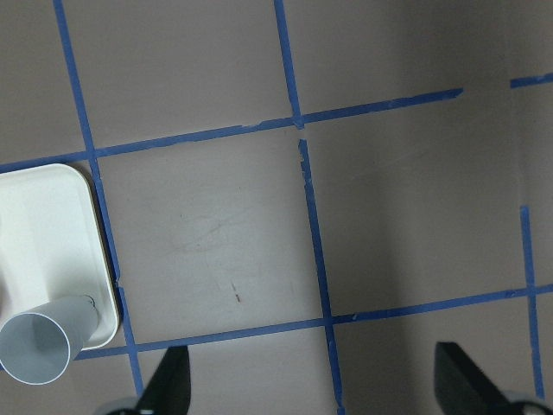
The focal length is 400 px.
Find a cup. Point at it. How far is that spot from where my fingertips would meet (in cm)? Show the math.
Where the fingertips would meet: at (309, 352), depth ~ 16.0 cm
Cup: at (43, 337), depth ~ 44.9 cm
Ahead = object depth - fingertip depth = 44.9 - 16.0 = 28.9 cm
Right of the fingertips ~ -27.7 cm
Down from the fingertips ~ 8.7 cm
Total distance = sqrt(ahead**2 + right**2 + down**2) = sqrt(28.9**2 + (-27.7)**2 + 8.7**2) = 41.0 cm
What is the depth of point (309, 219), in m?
0.463
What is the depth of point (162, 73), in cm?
44.4
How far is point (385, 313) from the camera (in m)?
0.477
